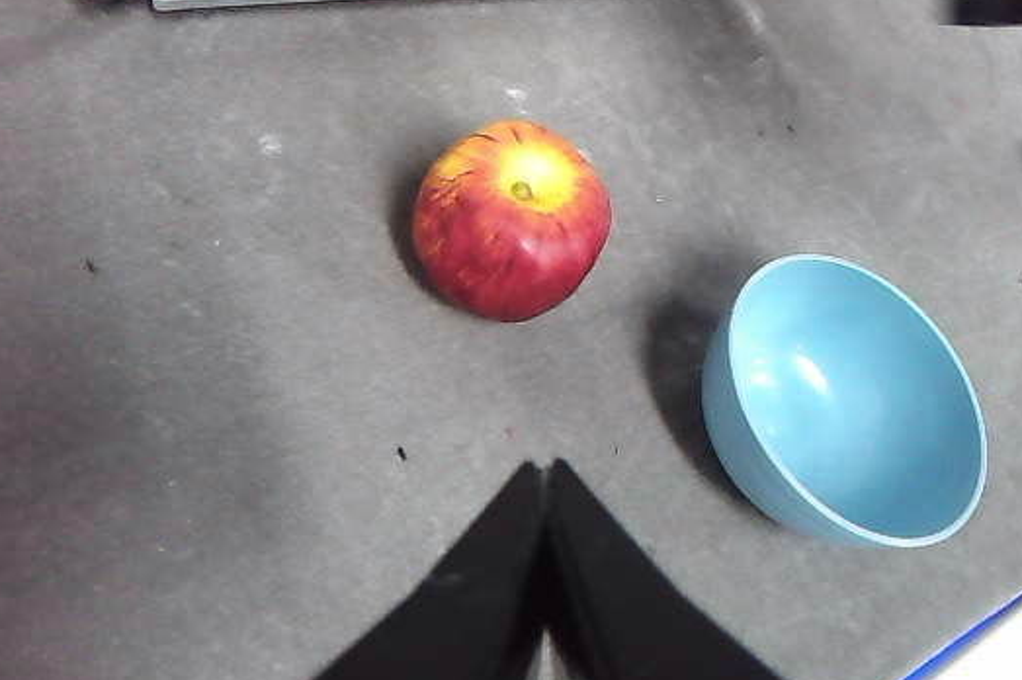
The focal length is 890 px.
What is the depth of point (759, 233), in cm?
45.7
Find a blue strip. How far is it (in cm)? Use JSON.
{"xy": [933, 667], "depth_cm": 37.1}
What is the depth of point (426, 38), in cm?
42.7
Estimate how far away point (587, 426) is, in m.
0.359
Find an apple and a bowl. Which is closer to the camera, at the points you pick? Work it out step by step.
Apple: pixel (514, 221), depth: about 31.5 cm
Bowl: pixel (845, 397), depth: about 40.4 cm
Depths: 31.5 < 40.4
Closer to the camera: apple
